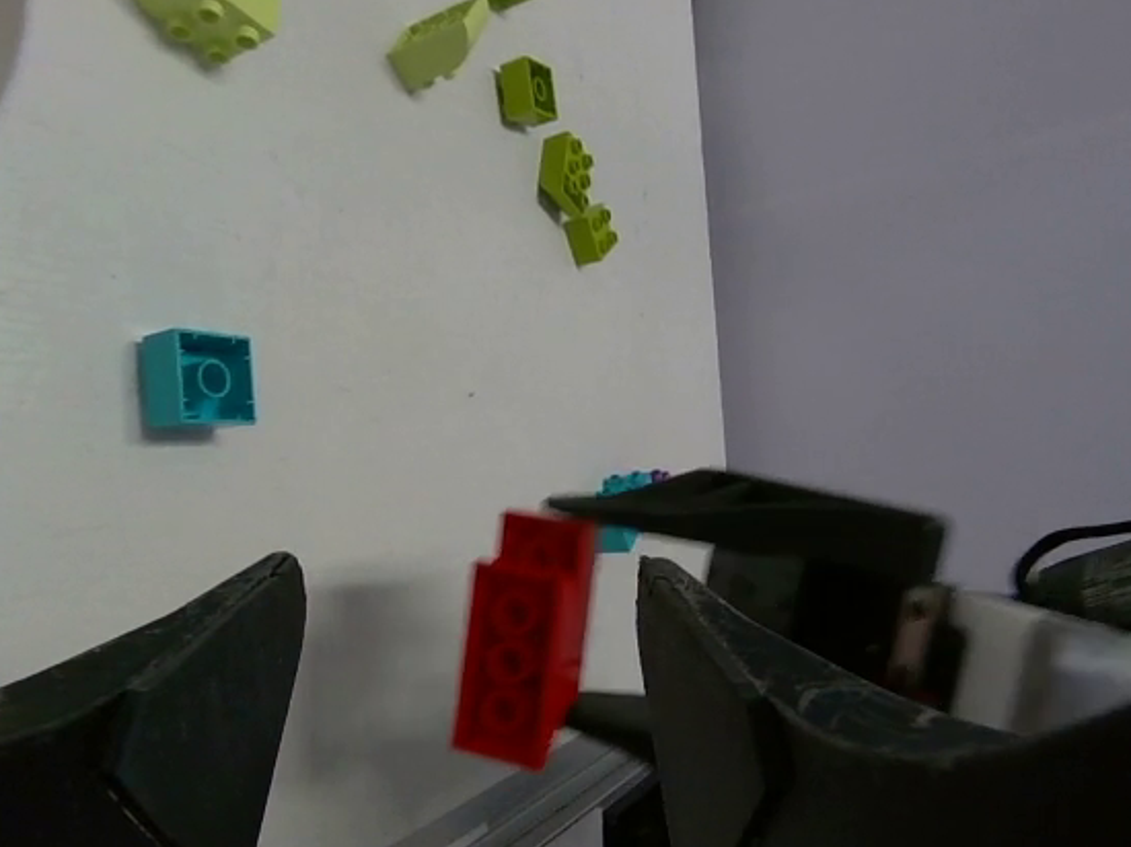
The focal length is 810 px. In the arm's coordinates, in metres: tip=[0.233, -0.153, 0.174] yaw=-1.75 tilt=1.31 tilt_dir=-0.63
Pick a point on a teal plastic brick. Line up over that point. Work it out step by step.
Teal plastic brick: at (194, 373)
Spot straight below the gripper: (1, 589)
Gap right in the image: about 0.044 m
Gap up in the image: about 0.075 m
Image right, in the arm's axes = (cos(yaw), sin(yaw)) = (cos(-1.75), sin(-1.75)) = (-0.178, -0.984)
Image up, in the arm's axes = (-sin(yaw), cos(yaw)) = (0.984, -0.178)
Move = gap right * image right + gap up * image up = 0.044 * (-0.178, -0.984) + 0.075 * (0.984, -0.178) = (0.066, -0.057) m
New position = tip + move = (0.233, -0.153) + (0.066, -0.057) = (0.299, -0.210) m
Distance to move = sqrt(0.066^2 + (-0.057)^2) = 0.087 m
Lined up already (within 0.02 m)? 0.087 >= 0.02, so no
